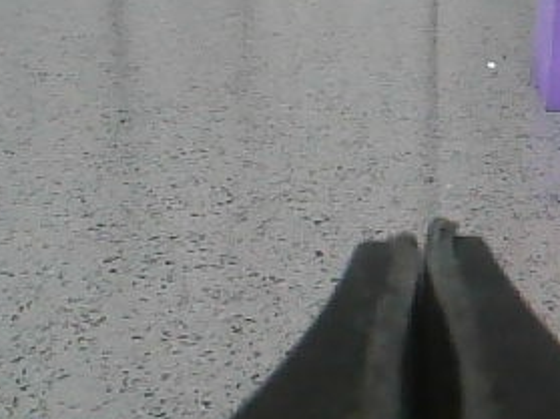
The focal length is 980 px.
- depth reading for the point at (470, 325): 9 centimeters
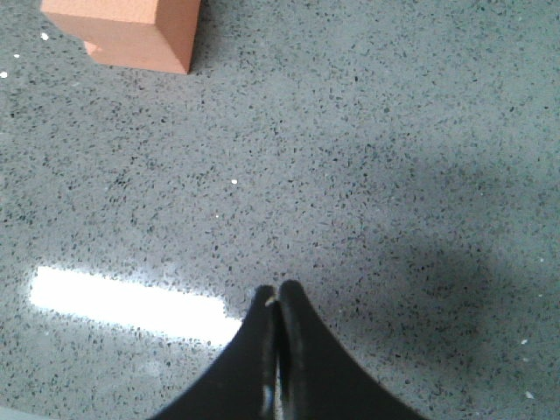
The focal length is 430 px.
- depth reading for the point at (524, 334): 24 centimeters
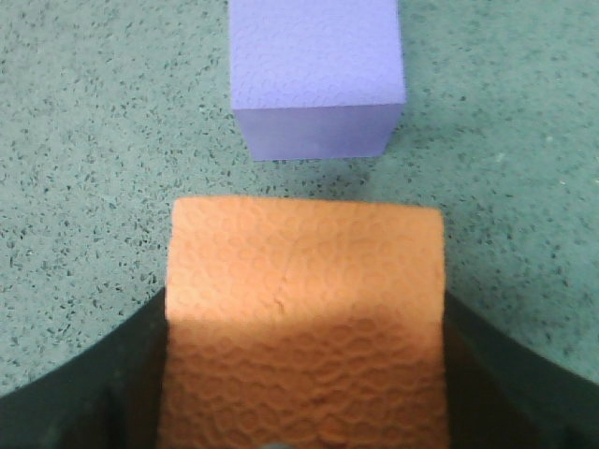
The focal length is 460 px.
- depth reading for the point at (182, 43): 23 centimeters
